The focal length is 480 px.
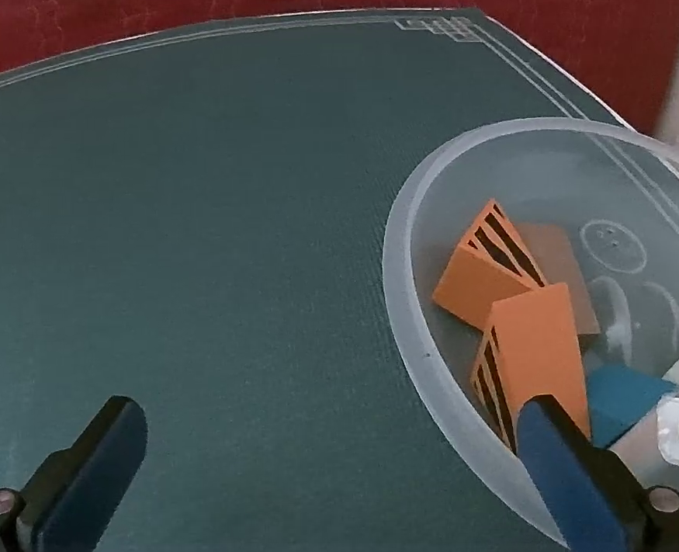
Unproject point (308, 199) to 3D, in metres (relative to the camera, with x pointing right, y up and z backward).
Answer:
(-0.015, 0.036, -0.227)

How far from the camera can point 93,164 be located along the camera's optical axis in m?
0.25

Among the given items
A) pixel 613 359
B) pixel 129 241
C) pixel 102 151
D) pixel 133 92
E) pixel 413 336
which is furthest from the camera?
pixel 133 92

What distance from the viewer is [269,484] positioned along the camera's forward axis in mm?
136

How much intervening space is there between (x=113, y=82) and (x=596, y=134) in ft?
1.13

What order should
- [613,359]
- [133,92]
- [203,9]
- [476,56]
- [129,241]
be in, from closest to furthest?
1. [613,359]
2. [129,241]
3. [133,92]
4. [476,56]
5. [203,9]

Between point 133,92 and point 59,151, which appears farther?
point 133,92

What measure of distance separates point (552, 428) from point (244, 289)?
0.13 m

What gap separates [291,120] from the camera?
0.28 meters

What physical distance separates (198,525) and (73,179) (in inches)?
8.14

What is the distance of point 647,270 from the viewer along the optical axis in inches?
7.64

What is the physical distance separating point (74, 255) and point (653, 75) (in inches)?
35.57

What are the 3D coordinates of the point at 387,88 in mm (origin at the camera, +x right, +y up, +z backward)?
(33, 127, -308)

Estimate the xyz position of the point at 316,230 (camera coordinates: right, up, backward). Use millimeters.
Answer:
(-10, 20, -213)

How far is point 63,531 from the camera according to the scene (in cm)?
6.4

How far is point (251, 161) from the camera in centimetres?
25.0

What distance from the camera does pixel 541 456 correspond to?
0.302ft

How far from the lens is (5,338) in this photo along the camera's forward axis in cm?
16.8

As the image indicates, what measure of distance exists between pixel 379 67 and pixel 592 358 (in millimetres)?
262

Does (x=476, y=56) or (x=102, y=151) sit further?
(x=476, y=56)

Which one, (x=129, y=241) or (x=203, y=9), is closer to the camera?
(x=129, y=241)

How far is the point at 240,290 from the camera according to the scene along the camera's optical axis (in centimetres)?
18.9

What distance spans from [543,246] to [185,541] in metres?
0.17
